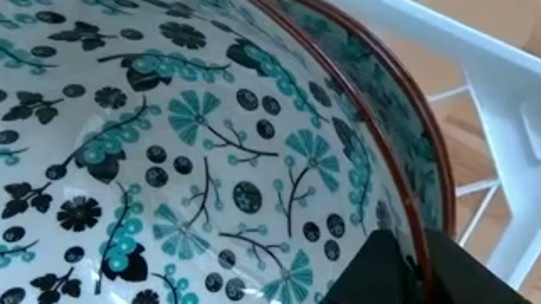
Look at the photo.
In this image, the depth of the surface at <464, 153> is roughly 32.6 cm.
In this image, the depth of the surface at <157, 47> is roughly 14.0 cm.
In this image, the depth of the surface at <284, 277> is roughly 14.6 cm.
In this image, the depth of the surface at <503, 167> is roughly 18.4 cm.
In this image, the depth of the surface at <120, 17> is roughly 13.1 cm.
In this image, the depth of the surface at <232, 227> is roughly 15.6 cm.
